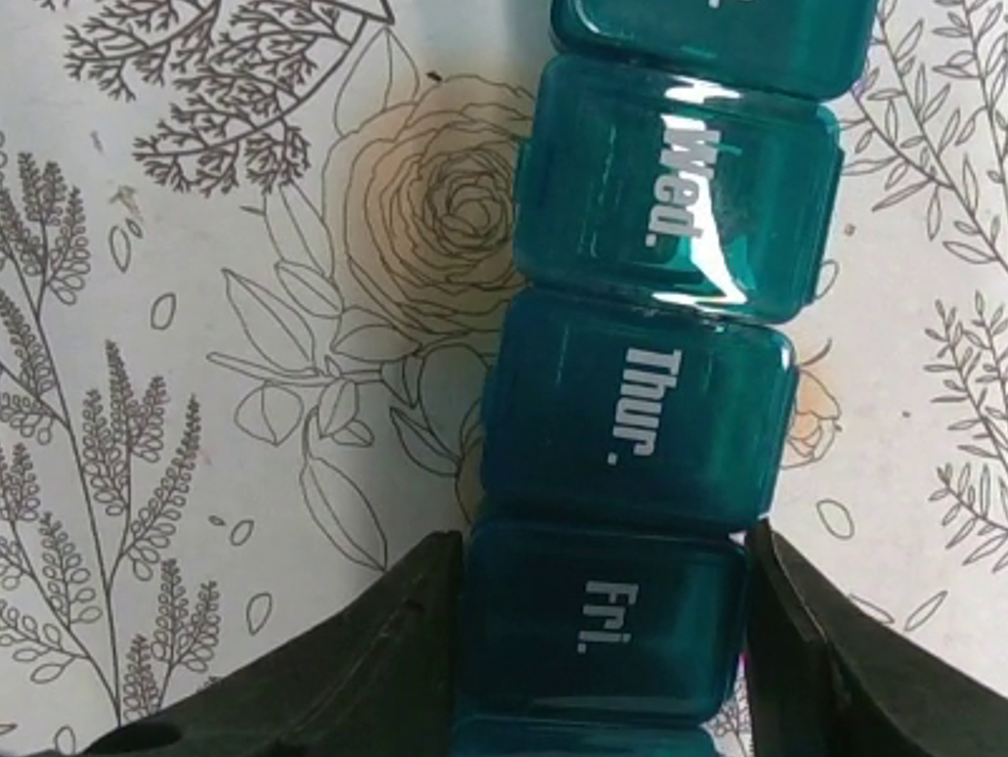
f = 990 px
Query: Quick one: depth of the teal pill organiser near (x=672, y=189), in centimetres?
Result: Looks like 12 cm.
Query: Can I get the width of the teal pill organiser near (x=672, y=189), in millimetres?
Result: 27 mm, roughly.
